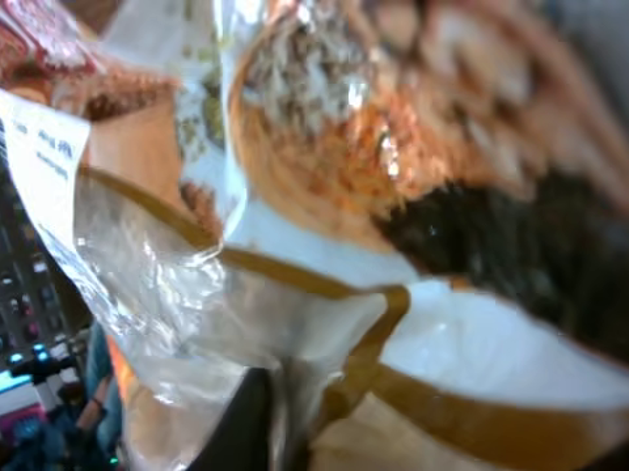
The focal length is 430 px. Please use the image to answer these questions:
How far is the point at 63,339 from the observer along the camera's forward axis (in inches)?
17.64

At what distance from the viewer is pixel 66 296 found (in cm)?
43.1

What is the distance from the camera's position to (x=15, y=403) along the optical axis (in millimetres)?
2438

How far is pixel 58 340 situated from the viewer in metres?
0.444

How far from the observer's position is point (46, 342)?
43.6cm

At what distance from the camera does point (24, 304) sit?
15.90 inches

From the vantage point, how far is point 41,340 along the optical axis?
43.0cm
